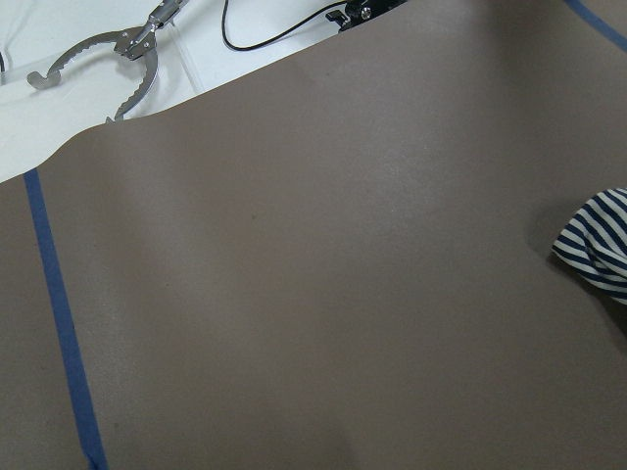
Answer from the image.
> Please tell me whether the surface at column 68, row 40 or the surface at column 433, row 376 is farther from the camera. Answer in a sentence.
The surface at column 68, row 40 is farther.
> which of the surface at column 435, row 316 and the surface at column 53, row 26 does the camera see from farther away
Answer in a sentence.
The surface at column 53, row 26 is more distant.
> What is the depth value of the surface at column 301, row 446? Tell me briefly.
Estimated at 8.4 inches.
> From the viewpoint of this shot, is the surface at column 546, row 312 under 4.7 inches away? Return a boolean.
false
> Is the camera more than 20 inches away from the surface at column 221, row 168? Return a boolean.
false
